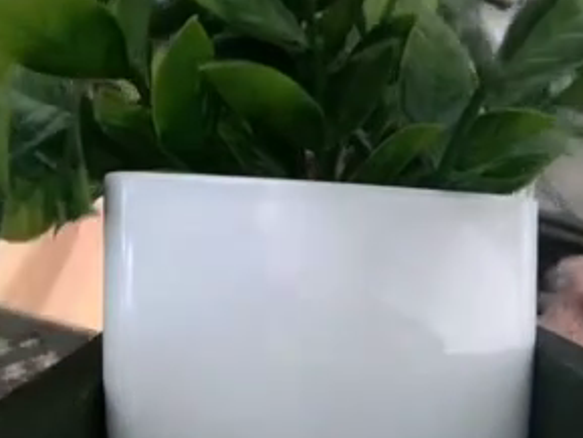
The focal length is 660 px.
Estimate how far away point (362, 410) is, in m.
0.079
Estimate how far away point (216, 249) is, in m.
0.077
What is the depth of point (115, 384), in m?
0.082
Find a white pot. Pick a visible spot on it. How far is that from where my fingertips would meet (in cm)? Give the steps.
Where the fingertips would meet: pixel (332, 363), depth ≈ 11.0 cm
White pot: pixel (317, 386), depth ≈ 7.8 cm
Ahead = object depth - fingertip depth = 7.8 - 11.0 = -3.2 cm
Right of the fingertips ≈ -0.5 cm
Down from the fingertips ≈ -0.3 cm
Distance = sqrt(ahead^2 + right^2 + down^2) = sqrt((-3.2)^2 + (-0.5)^2 + (-0.3)^2) = 3.3 cm
